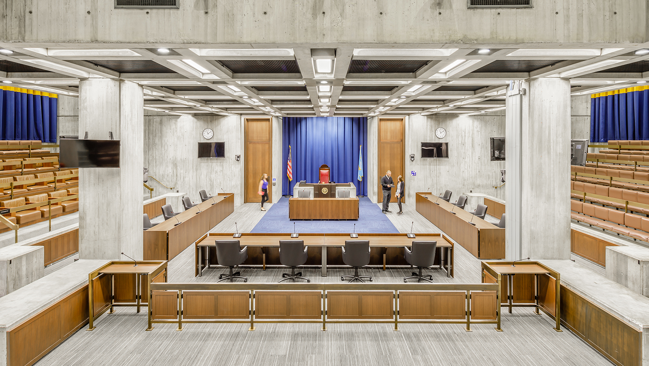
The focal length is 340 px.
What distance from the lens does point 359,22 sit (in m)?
4.07

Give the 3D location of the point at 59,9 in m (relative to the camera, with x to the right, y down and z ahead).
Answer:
(-3.20, -2.09, 4.11)

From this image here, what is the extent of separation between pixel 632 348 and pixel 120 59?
7.50m

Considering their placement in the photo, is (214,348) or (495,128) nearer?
(214,348)

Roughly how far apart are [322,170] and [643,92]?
13813 mm

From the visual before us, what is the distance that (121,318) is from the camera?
17.3 feet

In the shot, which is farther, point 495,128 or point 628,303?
point 495,128

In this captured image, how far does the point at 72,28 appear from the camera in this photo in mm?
4094

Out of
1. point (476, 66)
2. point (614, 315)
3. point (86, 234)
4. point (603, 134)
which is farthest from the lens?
point (603, 134)

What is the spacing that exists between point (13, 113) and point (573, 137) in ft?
79.5

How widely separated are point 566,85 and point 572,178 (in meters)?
9.09

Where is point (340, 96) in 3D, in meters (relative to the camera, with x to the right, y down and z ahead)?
(0.40, -2.22, 8.73)

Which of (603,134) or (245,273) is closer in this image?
(245,273)

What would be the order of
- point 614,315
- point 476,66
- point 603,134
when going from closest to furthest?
1. point 614,315
2. point 476,66
3. point 603,134

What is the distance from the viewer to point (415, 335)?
4758mm

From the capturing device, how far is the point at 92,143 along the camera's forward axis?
578 cm

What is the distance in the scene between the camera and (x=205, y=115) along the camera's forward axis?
15.0 m

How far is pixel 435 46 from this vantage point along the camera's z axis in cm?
421

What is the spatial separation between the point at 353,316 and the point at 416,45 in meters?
3.74

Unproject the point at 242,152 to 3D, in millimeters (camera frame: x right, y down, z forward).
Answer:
(-3596, -1339, 15000)

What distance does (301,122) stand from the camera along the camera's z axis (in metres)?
18.2

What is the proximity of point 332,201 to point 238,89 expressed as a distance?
5.36 m

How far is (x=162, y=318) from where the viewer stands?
4.96m
